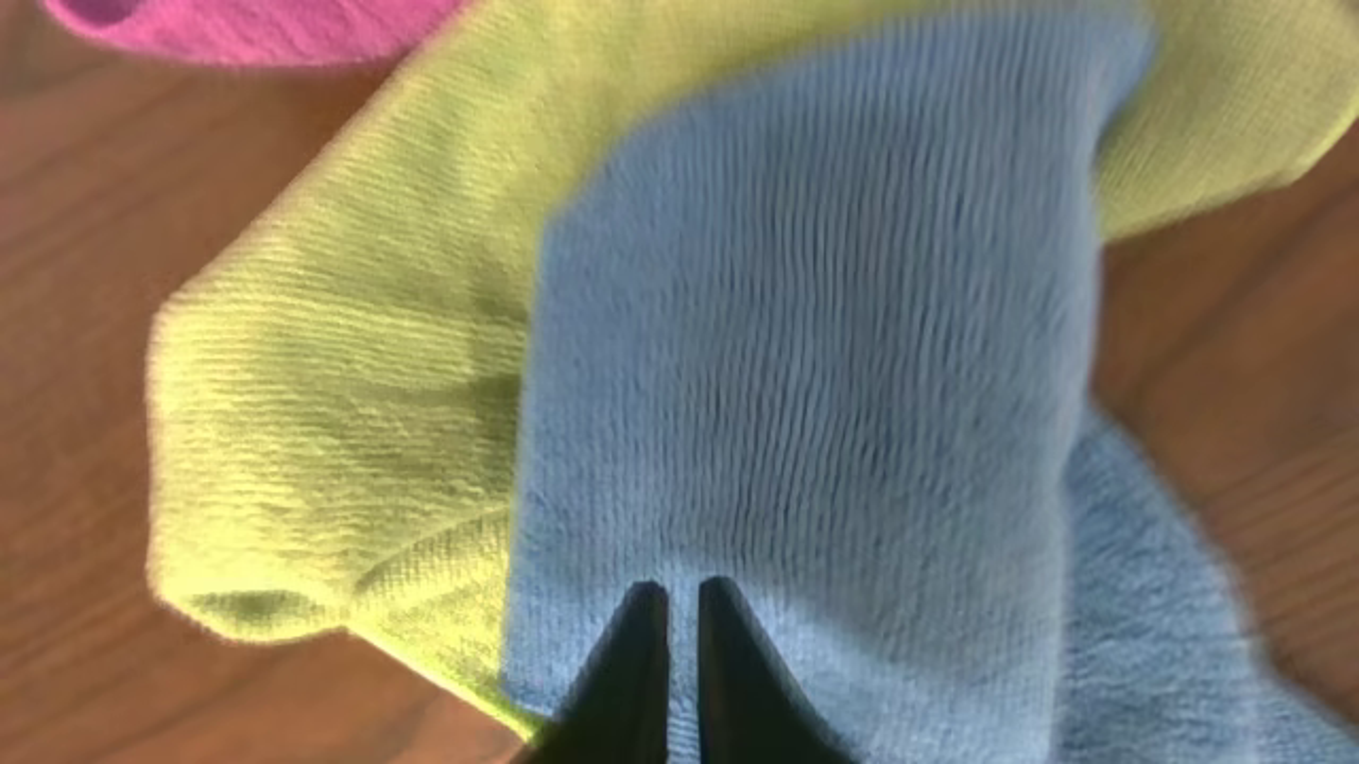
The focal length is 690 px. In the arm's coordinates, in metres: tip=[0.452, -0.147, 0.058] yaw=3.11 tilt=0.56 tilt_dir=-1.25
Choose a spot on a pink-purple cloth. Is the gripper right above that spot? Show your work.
Pink-purple cloth: pixel (219, 32)
Spot straight below the gripper: (736, 556)
Offset right in the picture ~ -0.118 m
Offset up in the picture ~ 0.122 m
Picture right, in the arm's axes = (cos(yaw), sin(yaw)) = (cos(3.11), sin(3.11)) = (-1.000, 0.032)
Picture up, in the arm's axes = (-sin(yaw), cos(yaw)) = (-0.032, -1.000)
Move = offset right * picture right + offset up * picture up = -0.118 * (-1.000, 0.032) + 0.122 * (-0.032, -1.000) = (0.114, -0.126) m
New position = tip + move = (0.452, -0.147) + (0.114, -0.126) = (0.566, -0.273) m
Distance to move = sqrt(0.114**2 + (-0.126)**2) = 0.170 m
Lined up (within 0.02 m)? 0.170 >= 0.02, so no
